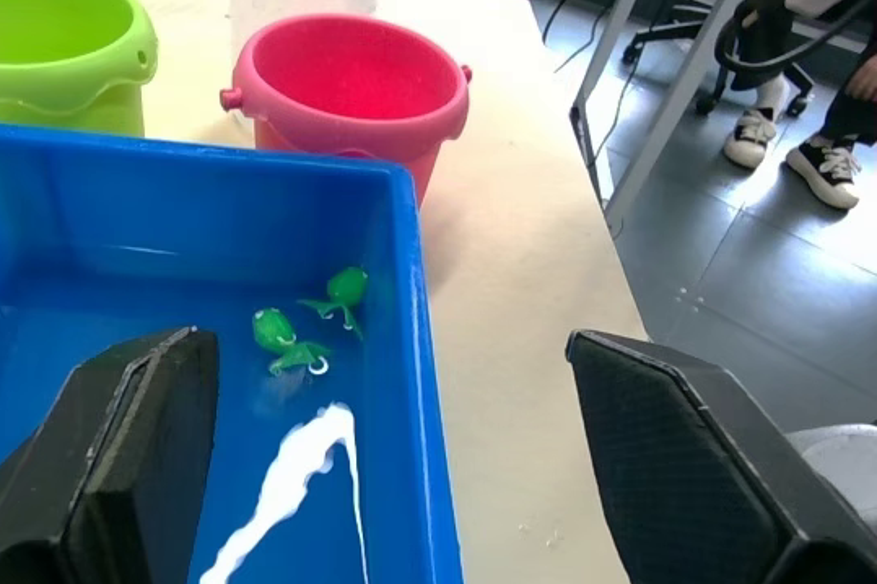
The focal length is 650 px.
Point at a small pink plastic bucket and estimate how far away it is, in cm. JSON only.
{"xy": [329, 83], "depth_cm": 35.4}
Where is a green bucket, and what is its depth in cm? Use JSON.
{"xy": [87, 59], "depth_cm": 27.9}
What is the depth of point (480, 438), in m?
0.297
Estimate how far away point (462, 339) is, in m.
0.343
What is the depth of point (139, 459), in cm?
6.2
